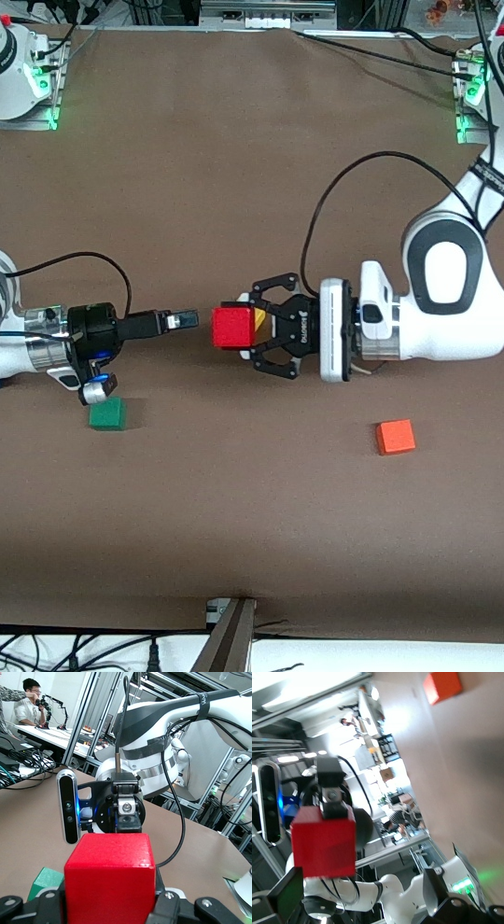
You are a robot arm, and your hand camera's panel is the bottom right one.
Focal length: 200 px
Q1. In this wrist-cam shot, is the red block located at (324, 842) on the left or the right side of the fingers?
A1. left

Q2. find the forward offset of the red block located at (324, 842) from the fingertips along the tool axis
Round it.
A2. 4 cm

